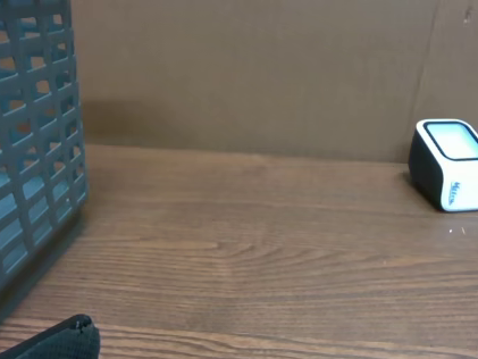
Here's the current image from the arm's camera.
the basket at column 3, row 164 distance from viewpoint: 0.26 meters
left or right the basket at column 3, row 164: Left
